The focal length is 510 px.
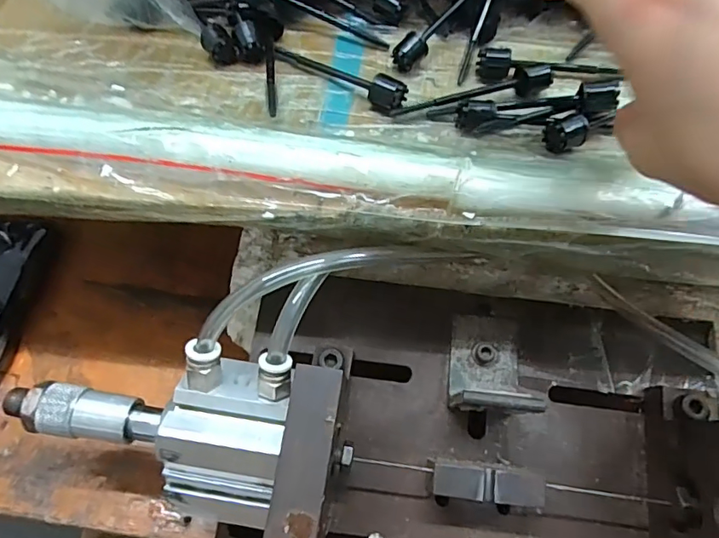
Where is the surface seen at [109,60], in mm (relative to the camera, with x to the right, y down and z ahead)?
(-135, -113, 276)

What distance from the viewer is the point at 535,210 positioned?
0.692 ft

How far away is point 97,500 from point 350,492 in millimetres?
141

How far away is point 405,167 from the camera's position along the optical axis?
8.32 inches

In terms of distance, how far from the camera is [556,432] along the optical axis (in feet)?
0.861

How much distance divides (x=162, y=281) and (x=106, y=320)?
0.144ft

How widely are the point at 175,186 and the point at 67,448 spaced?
178 millimetres

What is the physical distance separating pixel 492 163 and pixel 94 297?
11.12 inches

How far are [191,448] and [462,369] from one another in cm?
13.8

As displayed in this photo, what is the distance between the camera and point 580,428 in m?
0.264

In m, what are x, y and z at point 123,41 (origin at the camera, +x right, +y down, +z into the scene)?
(-0.132, -0.128, 0.286)

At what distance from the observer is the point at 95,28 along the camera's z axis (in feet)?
0.958

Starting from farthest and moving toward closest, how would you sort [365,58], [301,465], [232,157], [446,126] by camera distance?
[365,58]
[446,126]
[232,157]
[301,465]

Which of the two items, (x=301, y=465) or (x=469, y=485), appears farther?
(x=469, y=485)

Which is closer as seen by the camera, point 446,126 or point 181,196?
point 181,196

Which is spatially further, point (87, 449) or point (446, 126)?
point (87, 449)

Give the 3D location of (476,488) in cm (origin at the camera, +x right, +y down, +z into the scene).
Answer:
(5.2, 9.8, 22.8)

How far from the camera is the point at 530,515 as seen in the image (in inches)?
9.90

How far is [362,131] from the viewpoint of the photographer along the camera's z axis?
0.246 meters

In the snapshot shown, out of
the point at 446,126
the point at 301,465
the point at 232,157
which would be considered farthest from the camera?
the point at 446,126

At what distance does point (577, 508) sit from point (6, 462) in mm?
310

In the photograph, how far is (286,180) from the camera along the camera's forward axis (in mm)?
217

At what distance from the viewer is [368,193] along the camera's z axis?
0.215 meters
